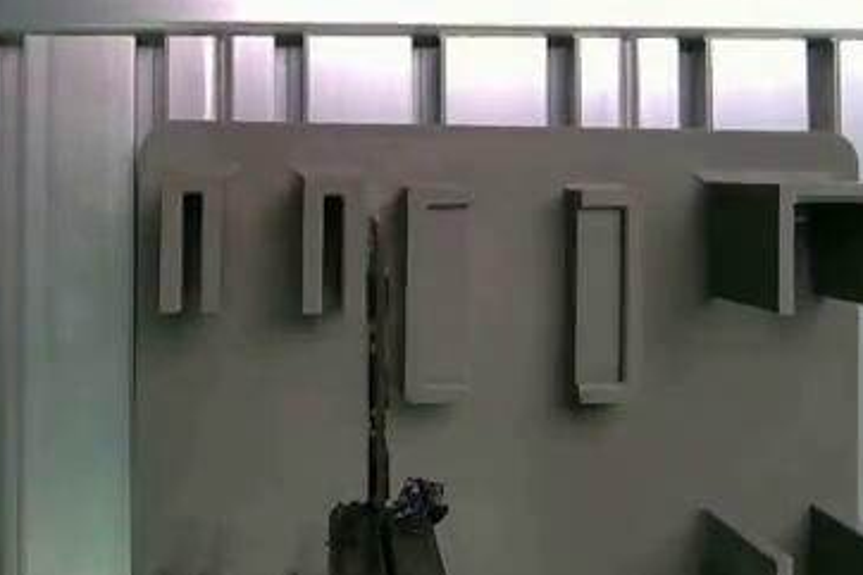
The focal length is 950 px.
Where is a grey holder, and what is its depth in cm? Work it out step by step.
Position in the image: (599, 385)
Edge pixels: (134, 400), (856, 412)
Apparent size = sqrt((856 - 134)^2 + (412 - 400)^2) = 722 px
True size ≈ 20.7 cm
Distance = focal length * true size / apparent size = 950 * 20.7 / 722 = 27.2 cm
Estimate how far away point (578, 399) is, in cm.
26.6
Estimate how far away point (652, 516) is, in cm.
26.7
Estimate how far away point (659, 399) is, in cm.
26.7
